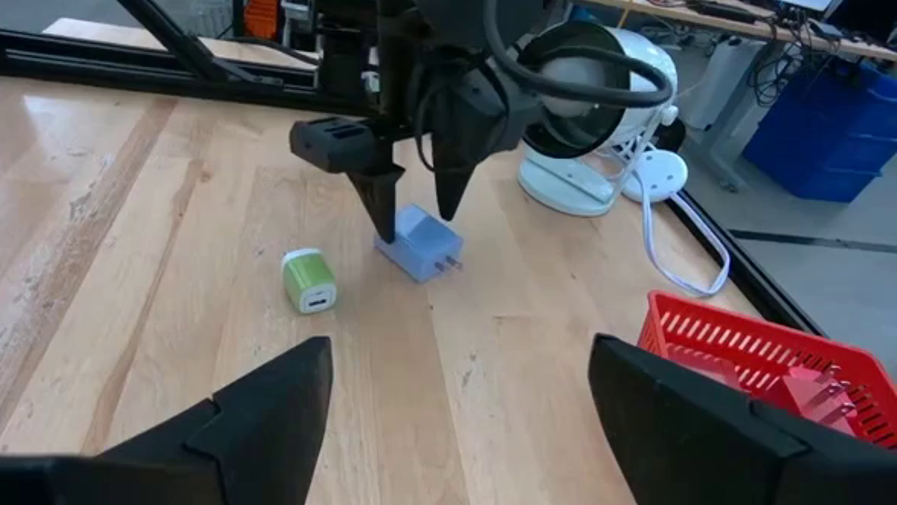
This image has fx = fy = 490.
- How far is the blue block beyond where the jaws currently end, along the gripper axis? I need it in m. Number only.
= 0.247
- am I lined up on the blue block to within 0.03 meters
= nope
